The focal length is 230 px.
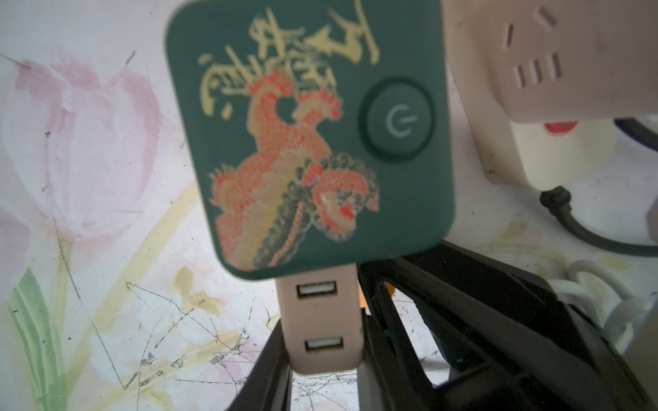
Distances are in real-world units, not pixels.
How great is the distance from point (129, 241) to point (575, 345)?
0.223m

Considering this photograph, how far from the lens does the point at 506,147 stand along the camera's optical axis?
0.384 ft

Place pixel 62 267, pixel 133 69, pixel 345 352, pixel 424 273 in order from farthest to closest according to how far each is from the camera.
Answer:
pixel 62 267, pixel 133 69, pixel 424 273, pixel 345 352

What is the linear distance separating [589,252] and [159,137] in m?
0.283

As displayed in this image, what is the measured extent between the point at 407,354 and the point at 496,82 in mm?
115

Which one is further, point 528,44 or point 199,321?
point 199,321

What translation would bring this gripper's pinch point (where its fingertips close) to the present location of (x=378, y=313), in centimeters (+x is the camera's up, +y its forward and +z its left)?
(0.2, 1.0, -2.4)

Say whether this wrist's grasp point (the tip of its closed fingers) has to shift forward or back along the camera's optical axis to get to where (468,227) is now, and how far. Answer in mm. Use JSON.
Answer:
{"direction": "forward", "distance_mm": 53}

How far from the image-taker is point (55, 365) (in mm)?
160

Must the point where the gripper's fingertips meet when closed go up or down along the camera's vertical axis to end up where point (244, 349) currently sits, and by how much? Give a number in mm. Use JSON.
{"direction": "down", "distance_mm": 48}

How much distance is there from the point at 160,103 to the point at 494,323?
0.596 ft

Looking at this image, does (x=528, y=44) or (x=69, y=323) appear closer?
(x=528, y=44)

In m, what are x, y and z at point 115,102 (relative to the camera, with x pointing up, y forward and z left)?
(0.051, 0.130, 0.118)

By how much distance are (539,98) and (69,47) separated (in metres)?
0.223

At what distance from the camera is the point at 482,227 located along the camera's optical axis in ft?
0.489

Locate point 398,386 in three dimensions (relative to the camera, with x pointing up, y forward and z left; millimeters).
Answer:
(-47, 63, -20)

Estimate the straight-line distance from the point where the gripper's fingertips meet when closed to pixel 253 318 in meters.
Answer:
0.082

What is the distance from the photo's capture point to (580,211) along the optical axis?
0.489ft

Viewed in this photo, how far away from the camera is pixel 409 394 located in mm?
61

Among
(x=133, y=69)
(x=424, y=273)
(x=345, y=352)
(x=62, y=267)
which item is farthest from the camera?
(x=62, y=267)

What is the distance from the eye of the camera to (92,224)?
142 mm

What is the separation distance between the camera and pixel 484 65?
0.341 feet

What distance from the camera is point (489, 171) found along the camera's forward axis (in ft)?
0.452

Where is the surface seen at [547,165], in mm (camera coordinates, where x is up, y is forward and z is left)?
(16, 113, -110)

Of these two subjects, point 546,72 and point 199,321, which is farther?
point 199,321

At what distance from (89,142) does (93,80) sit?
0.033m

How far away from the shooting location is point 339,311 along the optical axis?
7.2cm
